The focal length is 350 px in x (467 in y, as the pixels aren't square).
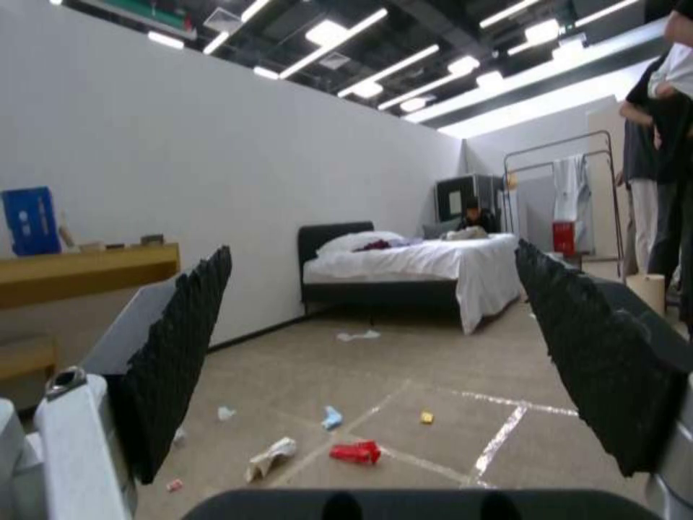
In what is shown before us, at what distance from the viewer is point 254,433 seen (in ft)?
5.587

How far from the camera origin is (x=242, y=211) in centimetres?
355.3

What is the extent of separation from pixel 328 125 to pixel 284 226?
51.80 inches

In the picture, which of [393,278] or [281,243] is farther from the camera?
[281,243]

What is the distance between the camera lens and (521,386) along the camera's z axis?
1806 mm

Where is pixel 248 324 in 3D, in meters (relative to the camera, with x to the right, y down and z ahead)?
(-0.983, 0.496, 3.495)

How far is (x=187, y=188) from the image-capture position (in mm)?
3153

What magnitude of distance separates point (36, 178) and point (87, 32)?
0.932 meters

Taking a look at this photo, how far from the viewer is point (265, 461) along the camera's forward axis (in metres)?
1.364

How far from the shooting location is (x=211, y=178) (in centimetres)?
332.6

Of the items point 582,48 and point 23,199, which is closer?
point 23,199

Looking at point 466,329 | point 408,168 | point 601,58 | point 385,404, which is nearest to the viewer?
point 385,404

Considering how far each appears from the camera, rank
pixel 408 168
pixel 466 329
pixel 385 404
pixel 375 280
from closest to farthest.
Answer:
pixel 385 404 < pixel 466 329 < pixel 375 280 < pixel 408 168

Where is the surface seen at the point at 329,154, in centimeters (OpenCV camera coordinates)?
(-23.0, -100.4, 454.9)

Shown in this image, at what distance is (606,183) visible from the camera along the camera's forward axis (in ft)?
14.921

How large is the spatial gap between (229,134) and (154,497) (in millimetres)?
2747

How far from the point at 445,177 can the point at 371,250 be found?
4002 millimetres

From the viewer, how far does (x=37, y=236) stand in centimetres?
208.7

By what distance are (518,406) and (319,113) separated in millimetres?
3622

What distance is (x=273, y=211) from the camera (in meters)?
3.837

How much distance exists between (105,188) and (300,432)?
86.05 inches

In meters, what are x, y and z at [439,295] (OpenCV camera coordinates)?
(0.772, 0.234, 2.924)

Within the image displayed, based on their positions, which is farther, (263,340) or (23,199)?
(263,340)
